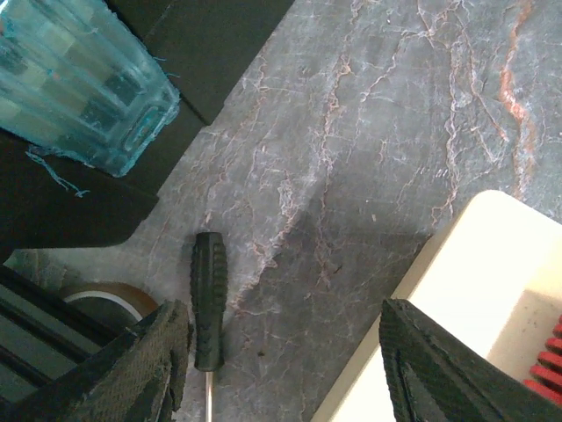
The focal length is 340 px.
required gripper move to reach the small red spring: 10.9 cm right, 5.1 cm down, 3.0 cm forward
